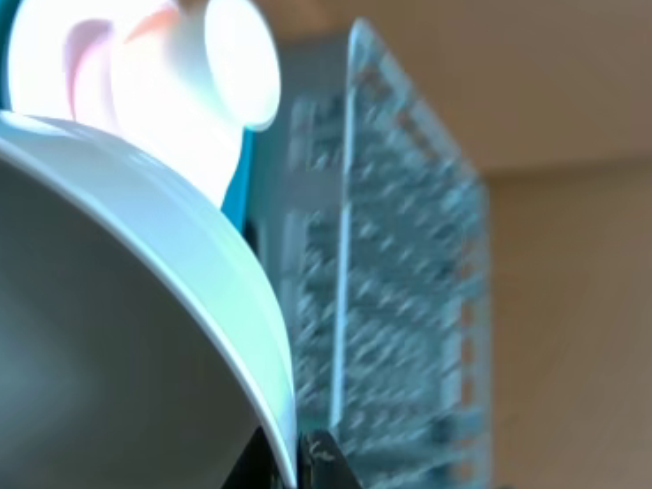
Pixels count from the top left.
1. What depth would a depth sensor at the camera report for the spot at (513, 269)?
1113 millimetres
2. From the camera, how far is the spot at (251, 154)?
479 millimetres
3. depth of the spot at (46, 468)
137 millimetres
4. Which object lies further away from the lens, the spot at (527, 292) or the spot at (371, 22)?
the spot at (527, 292)
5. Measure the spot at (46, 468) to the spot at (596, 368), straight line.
1046 millimetres
